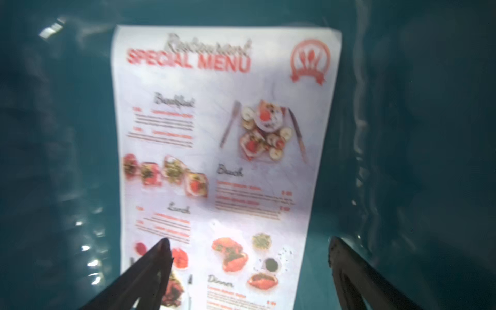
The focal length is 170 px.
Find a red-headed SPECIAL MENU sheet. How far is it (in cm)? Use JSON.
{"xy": [223, 96], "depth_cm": 10.2}
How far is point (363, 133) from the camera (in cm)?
9.4
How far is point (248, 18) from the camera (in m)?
0.09
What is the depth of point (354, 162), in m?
0.10
